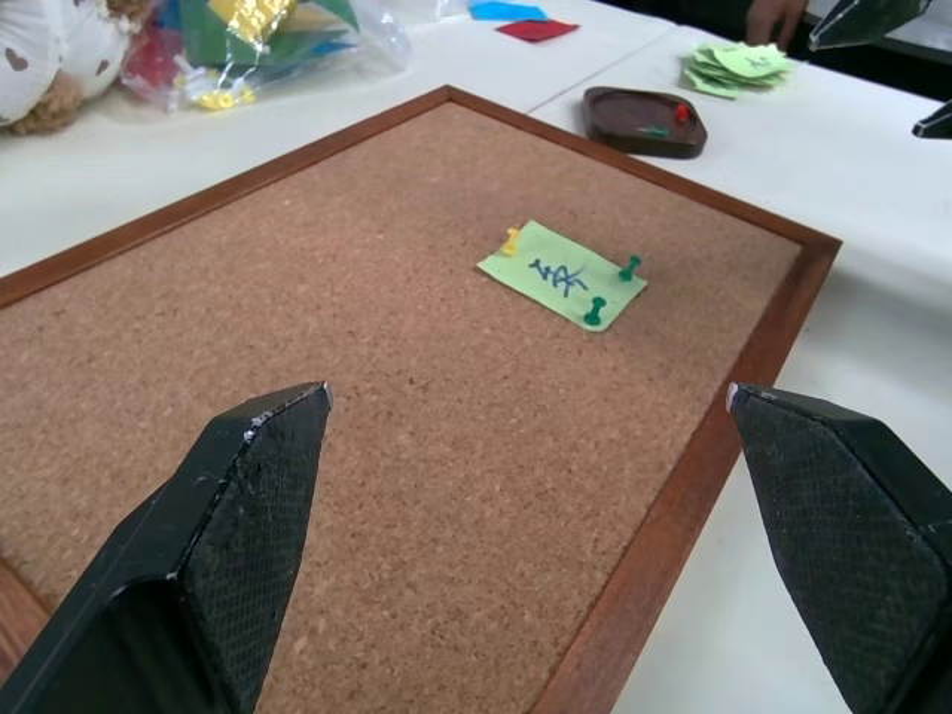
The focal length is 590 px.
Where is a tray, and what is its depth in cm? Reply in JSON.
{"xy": [644, 122], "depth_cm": 43.5}
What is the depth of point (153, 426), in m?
0.213
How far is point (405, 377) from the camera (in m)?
0.239
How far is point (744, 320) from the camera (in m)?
0.286
